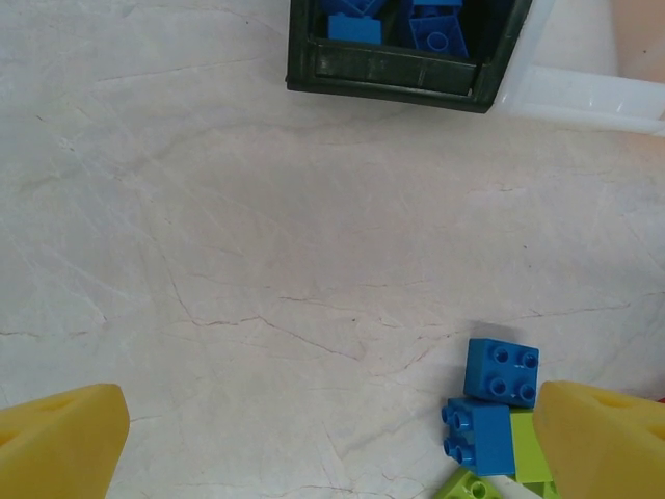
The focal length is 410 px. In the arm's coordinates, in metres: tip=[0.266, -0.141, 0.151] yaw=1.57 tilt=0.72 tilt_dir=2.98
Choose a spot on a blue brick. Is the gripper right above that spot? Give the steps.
Blue brick: at (364, 30)
Spot straight below the gripper: (293, 377)
Offset right in the picture ≈ 0.036 m
Offset up in the picture ≈ 0.192 m
Picture right, in the arm's axes = (cos(yaw), sin(yaw)) = (cos(1.57), sin(1.57)) = (0.001, 1.000)
Picture up, in the arm's axes = (-sin(yaw), cos(yaw)) = (-1.000, 0.001)
Move = offset right × picture right + offset up × picture up = 0.036 × (0.001, 1.000) + 0.192 × (-1.000, 0.001) = (-0.192, 0.036) m
Target = tip + move = (0.266, -0.141) + (-0.192, 0.036) = (0.074, -0.105) m
Length of the move = √((-0.192)² + 0.036²) = 0.195 m
Lined up (within 0.02 m)? 0.195 ≥ 0.02, so no
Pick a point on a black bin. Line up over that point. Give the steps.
Black bin: at (387, 72)
Spot straight below the gripper: (293, 377)
Offset right in the picture ≈ 0.046 m
Offset up in the picture ≈ 0.161 m
Picture right, in the arm's axes = (cos(yaw), sin(yaw)) = (cos(1.57), sin(1.57)) = (0.001, 1.000)
Picture up, in the arm's axes = (-sin(yaw), cos(yaw)) = (-1.000, 0.001)
Move = offset right × picture right + offset up × picture up = 0.046 × (0.001, 1.000) + 0.161 × (-1.000, 0.001) = (-0.161, 0.046) m
Target = tip + move = (0.266, -0.141) + (-0.161, 0.046) = (0.105, -0.095) m
Length of the move = √((-0.161)² + 0.046²) = 0.167 m
Already lined up (within 0.02 m)? 0.167 ≥ 0.02, so no
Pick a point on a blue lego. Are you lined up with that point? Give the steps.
Blue lego: at (502, 368)
Spot straight below the gripper: (293, 377)
Offset right in the picture ≈ 0.110 m
Offset up in the picture ≈ 0.004 m
Picture right, in the arm's axes = (cos(yaw), sin(yaw)) = (cos(1.57), sin(1.57)) = (0.001, 1.000)
Picture up, in the arm's axes = (-sin(yaw), cos(yaw)) = (-1.000, 0.001)
Move = offset right × picture right + offset up × picture up = 0.110 × (0.001, 1.000) + 0.004 × (-1.000, 0.001) = (-0.004, 0.110) m
Target = tip + move = (0.266, -0.141) + (-0.004, 0.110) = (0.262, -0.031) m
Length of the move = √((-0.004)² + 0.110²) = 0.110 m
Lined up (within 0.02 m)? 0.110 ≥ 0.02, so no
